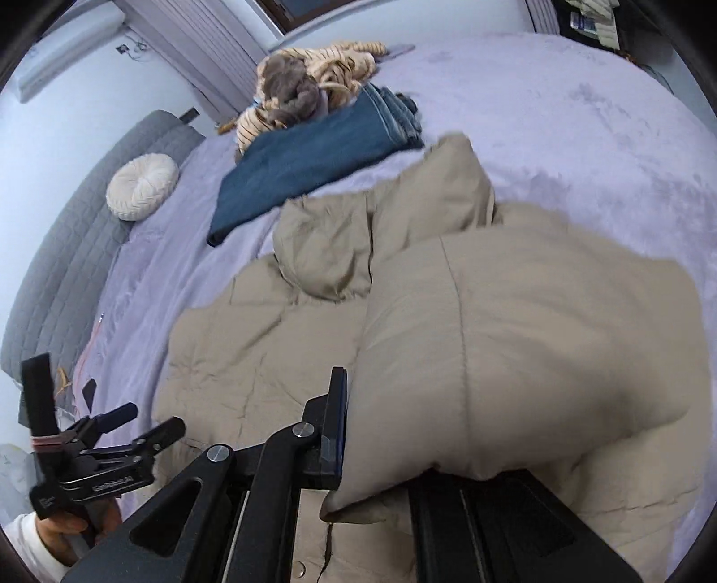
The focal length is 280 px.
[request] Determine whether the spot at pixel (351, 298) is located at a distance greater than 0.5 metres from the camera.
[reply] No
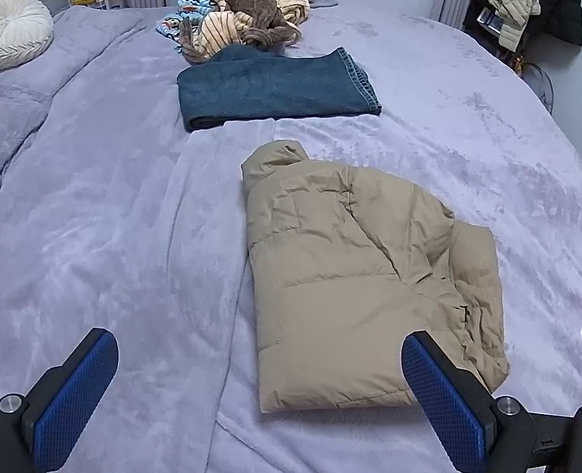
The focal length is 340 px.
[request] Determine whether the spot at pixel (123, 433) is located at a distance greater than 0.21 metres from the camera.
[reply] Yes
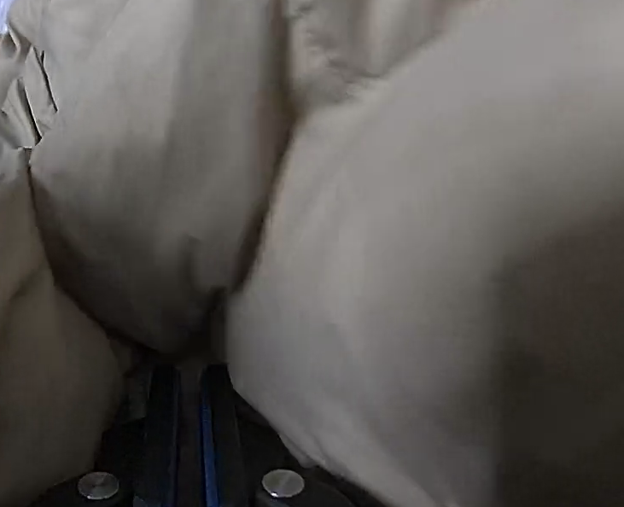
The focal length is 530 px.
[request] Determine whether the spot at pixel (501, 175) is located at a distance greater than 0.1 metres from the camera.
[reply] No
